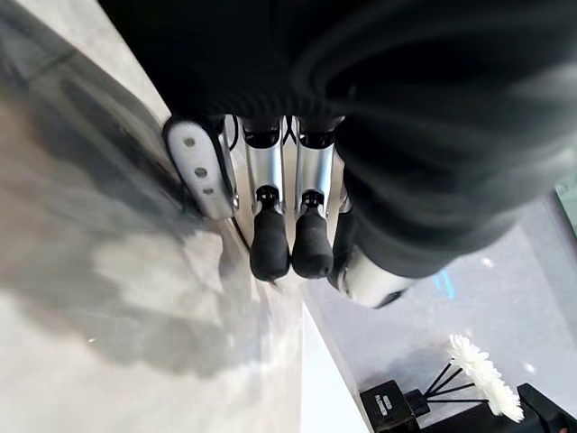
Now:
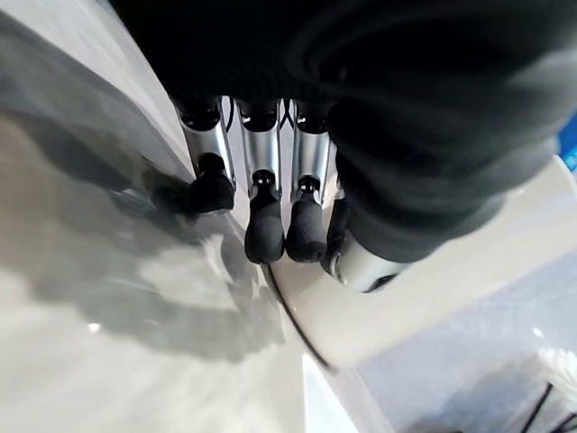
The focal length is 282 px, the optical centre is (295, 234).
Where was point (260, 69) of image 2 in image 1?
on the gripper
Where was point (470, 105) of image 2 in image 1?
on the gripper
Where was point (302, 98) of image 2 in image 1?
on the gripper
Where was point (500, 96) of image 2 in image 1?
on the gripper
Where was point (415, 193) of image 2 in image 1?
on the gripper
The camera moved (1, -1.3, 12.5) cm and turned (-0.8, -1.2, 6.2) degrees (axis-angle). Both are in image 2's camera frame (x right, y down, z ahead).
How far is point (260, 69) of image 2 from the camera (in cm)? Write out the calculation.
In image 1: it moves with the camera, so can't triangulate
Depth by eye: about 6.8 cm
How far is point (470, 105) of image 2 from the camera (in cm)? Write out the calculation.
In image 1: it moves with the camera, so can't triangulate
Depth by eye: about 4.8 cm
